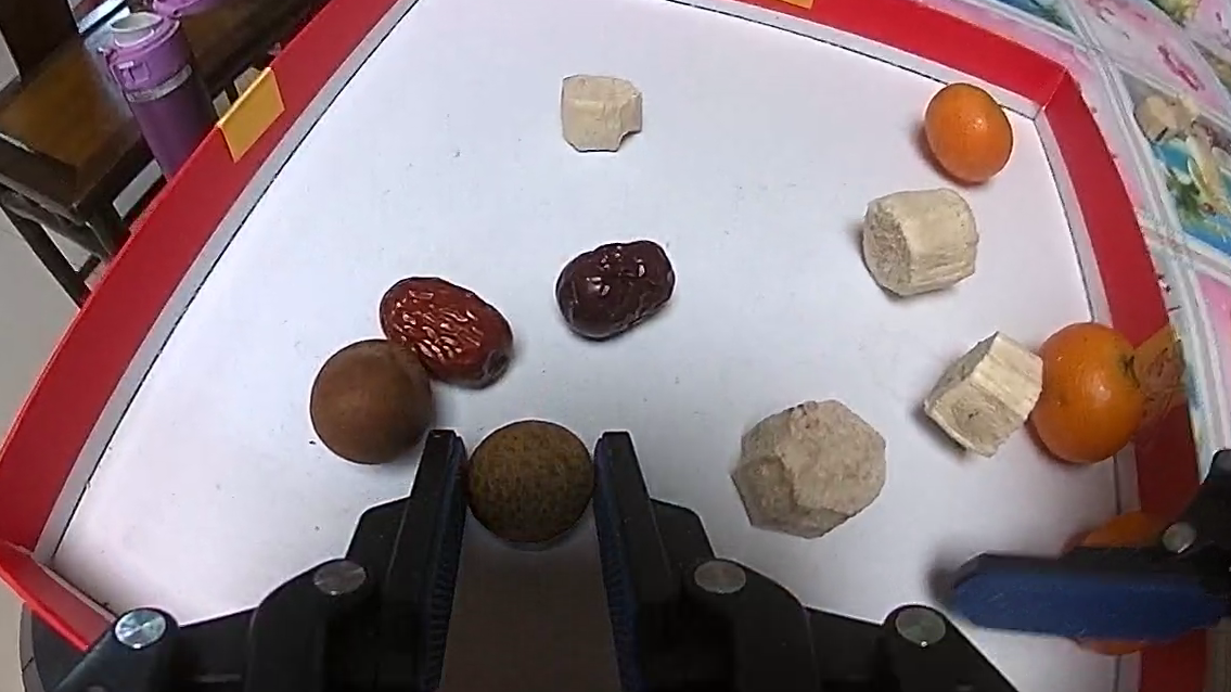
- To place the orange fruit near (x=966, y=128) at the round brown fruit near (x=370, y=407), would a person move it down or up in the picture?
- down
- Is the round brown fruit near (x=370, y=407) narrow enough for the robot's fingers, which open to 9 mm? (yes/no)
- no
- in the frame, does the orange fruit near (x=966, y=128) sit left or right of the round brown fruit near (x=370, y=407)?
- right
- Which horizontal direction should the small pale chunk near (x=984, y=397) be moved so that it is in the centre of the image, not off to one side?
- left
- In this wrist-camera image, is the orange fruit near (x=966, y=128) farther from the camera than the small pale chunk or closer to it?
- farther
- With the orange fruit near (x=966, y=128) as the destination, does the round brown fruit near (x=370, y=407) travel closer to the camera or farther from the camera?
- farther
